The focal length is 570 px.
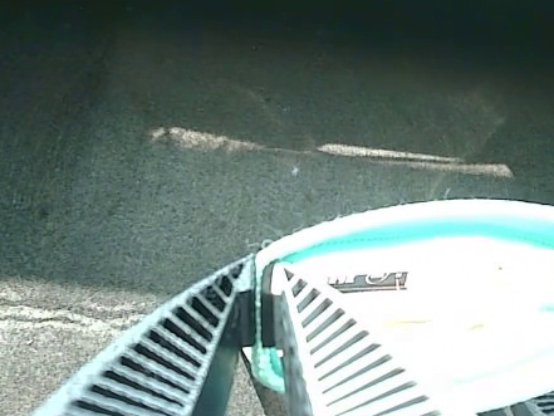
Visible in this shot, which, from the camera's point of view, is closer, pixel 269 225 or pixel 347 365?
pixel 347 365

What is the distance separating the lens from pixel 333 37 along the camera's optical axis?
33.9cm

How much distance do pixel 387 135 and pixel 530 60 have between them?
0.101m

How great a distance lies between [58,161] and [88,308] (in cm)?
8.4

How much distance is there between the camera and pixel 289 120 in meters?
0.326

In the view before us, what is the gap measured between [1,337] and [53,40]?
0.557 feet

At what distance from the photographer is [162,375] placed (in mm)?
97

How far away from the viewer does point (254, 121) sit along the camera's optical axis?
32.6 centimetres

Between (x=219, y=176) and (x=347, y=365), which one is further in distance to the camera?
(x=219, y=176)

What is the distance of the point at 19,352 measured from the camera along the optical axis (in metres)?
0.295

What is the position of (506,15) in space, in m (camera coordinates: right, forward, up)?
(0.142, 0.341, 0.119)

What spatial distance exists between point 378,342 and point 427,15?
0.289 metres

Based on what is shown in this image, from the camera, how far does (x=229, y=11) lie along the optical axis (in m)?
0.346

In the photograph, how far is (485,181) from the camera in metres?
0.312

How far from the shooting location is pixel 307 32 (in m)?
0.341

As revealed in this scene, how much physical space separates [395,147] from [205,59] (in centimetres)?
12.3

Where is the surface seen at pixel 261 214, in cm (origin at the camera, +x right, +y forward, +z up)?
(-0.8, 31.1, -0.3)

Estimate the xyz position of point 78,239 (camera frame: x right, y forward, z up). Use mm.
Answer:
(-105, 310, -17)

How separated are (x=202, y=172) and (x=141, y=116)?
0.163 feet

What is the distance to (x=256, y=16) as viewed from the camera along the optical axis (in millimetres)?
344
